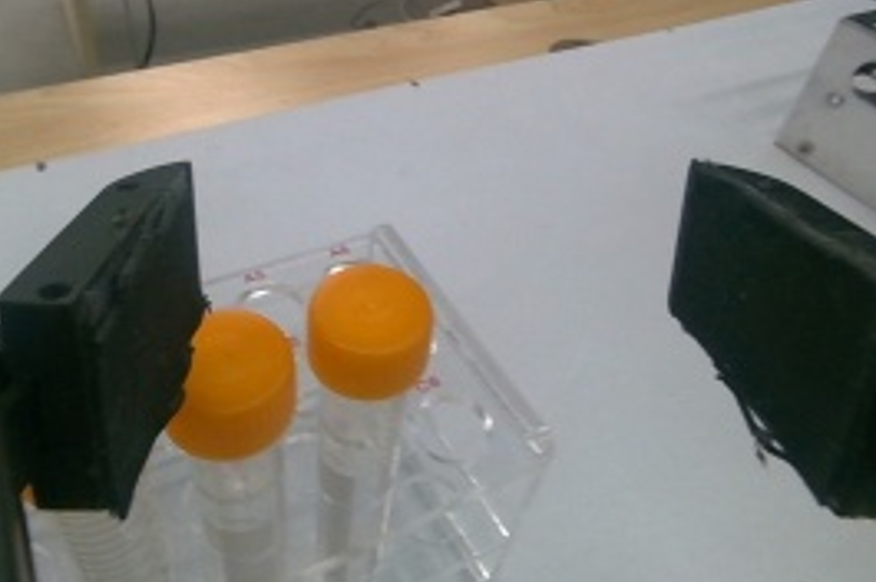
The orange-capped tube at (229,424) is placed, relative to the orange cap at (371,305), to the left in this shot.
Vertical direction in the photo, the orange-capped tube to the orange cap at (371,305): up.
